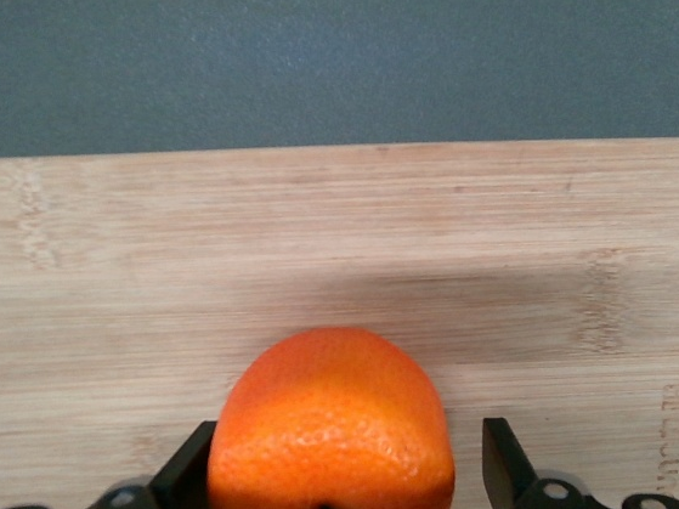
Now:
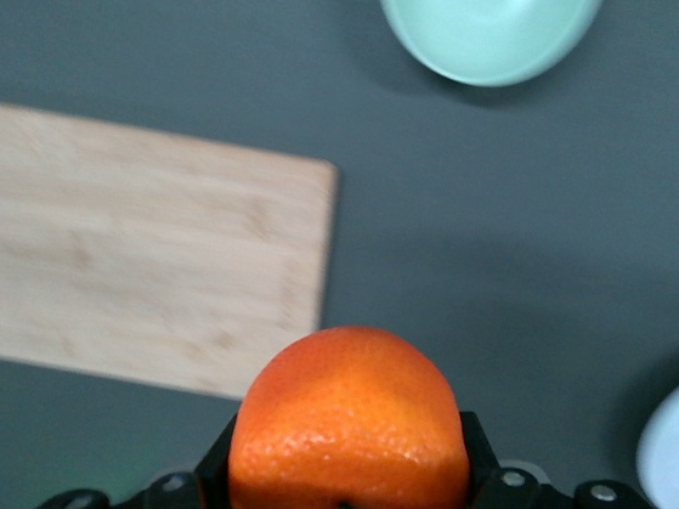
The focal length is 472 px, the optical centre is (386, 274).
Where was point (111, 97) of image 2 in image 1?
[204, 84]
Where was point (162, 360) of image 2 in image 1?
out of view
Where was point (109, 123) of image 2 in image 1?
[206, 147]
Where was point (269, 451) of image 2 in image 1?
moved
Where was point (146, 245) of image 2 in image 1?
hidden
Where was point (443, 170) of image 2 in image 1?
out of view
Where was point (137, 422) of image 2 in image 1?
out of view
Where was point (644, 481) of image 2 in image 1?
out of view
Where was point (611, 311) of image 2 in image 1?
out of view
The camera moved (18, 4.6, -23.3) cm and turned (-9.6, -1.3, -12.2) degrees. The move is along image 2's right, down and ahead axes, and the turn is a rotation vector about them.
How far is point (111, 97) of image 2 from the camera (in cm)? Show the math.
In image 1: (204, 84)
Lens distortion: small
Corrected for the turn = (204, 84) rotated by (9.6, 1.3, 12.2) degrees = (256, -51)
Disparity in y = -51 − 97 = -148 px
Pixels from centre = -51 − 274 = -325 px
Depth = (focal length × move down − pixels from centre × move ahead) ÷ disparity = (472 × 4.6 − (-325) × (-23.3)) ÷ (-148) = (2171.2 − 7572.5) ÷ (-148) = -5401.3 ÷ (-148) = 36.5 cm
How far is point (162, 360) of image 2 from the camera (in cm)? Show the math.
In image 1: out of view, so can't triangulate
Estimated depth ≈ 44.7 cm
